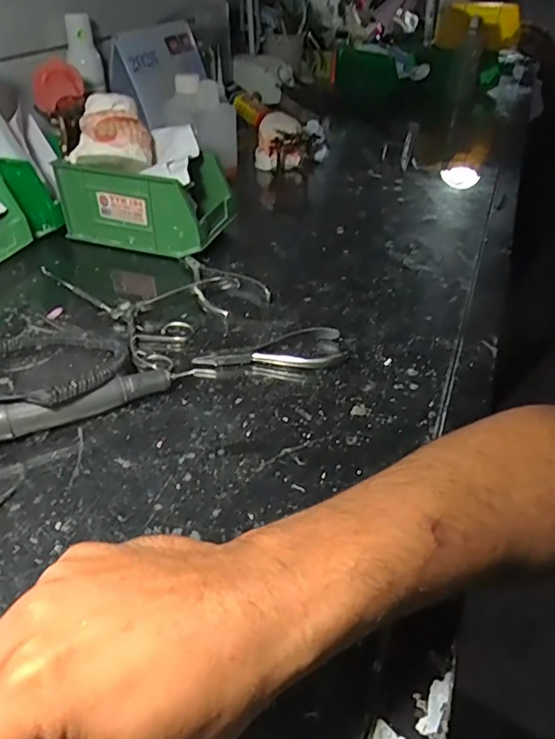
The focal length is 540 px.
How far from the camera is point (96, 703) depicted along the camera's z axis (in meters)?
0.15

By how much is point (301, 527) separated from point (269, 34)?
138.1 centimetres

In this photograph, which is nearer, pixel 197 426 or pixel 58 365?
pixel 197 426

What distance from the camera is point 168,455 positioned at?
0.37 m

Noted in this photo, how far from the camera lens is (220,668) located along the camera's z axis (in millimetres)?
172

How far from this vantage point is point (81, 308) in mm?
509

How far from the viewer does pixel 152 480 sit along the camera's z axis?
0.35 meters

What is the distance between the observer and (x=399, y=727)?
0.24 metres

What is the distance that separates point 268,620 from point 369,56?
57.55 inches

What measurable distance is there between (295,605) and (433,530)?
2.77 inches

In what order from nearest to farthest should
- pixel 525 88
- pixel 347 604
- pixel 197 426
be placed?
pixel 347 604 → pixel 197 426 → pixel 525 88

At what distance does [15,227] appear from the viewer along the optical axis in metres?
0.56

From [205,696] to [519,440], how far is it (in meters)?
0.19

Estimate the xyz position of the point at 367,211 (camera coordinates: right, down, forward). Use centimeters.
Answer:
(11.9, -21.0, 71.7)

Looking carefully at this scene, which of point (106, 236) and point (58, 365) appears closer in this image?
point (58, 365)

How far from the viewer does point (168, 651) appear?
166mm

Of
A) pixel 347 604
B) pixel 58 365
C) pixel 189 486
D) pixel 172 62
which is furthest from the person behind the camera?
pixel 172 62

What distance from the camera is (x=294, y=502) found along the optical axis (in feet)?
1.11

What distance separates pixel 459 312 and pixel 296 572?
0.38m

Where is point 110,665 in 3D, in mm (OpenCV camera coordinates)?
(-48, 86, 157)

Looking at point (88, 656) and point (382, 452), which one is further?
point (382, 452)

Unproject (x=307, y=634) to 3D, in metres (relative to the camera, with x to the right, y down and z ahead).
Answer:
(0.010, 0.093, 0.190)

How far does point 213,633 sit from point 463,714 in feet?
1.43
